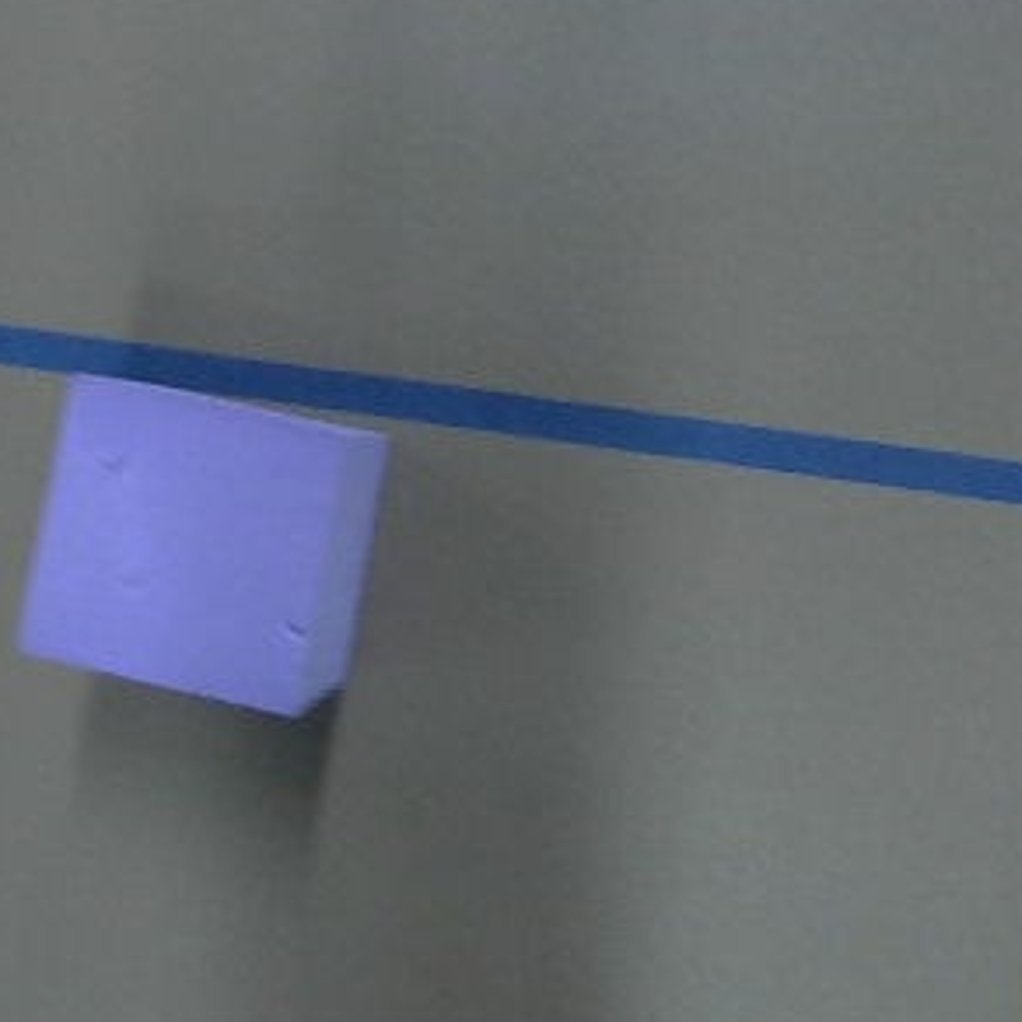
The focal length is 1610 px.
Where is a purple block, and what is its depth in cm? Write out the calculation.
Position in the image: (201, 544)
Endpoints: (174, 687), (235, 403)
Span in pixels = √((235 − 174)² + (687 − 403)²) = 290 px
Real span ≈ 6.1 cm
Depth = focal length × real span ÷ span in pixels = 1610 × 6.1 ÷ 290 = 33.9 cm
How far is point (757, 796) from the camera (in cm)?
38.7
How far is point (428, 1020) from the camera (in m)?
0.390
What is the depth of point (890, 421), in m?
0.391
